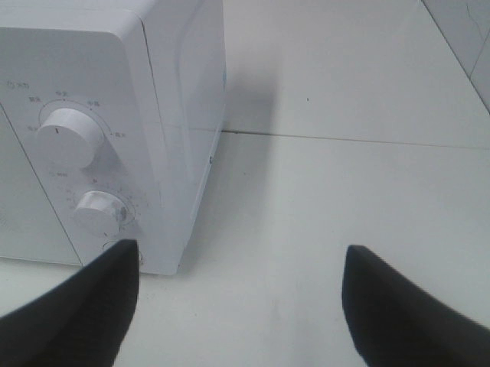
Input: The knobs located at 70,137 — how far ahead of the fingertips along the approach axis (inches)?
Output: 5.5 inches
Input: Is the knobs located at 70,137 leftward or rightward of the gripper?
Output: left
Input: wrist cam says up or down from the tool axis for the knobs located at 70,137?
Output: up
